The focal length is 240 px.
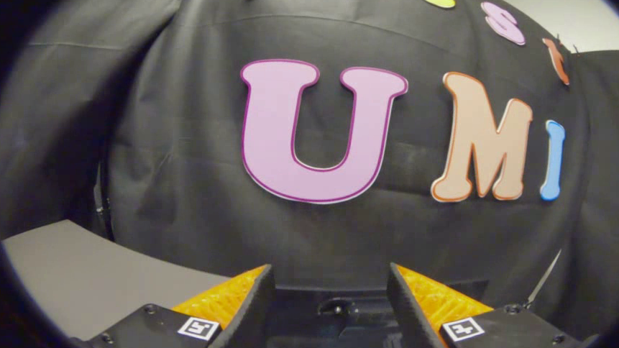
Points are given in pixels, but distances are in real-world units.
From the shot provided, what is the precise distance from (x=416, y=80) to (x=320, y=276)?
49.8cm

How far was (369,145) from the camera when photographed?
412 mm

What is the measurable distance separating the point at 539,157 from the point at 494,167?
215 millimetres

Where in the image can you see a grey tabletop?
[83,277]

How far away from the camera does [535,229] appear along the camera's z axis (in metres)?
0.429

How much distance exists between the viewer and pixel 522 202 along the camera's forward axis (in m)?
0.420

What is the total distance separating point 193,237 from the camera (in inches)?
17.90

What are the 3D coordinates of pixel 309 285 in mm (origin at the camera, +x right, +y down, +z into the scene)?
(-7, 274, 457)

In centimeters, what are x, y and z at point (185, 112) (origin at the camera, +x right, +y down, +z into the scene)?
(-26.1, -14.4, 42.5)

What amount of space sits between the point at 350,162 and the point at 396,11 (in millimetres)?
410

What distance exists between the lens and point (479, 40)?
0.377 m

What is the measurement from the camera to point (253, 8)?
1.265 feet

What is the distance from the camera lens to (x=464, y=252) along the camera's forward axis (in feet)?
1.432

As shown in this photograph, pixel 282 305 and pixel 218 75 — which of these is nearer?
pixel 282 305

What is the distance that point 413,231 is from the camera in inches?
17.04

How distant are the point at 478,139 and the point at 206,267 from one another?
0.672m

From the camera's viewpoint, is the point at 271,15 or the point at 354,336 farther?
the point at 271,15
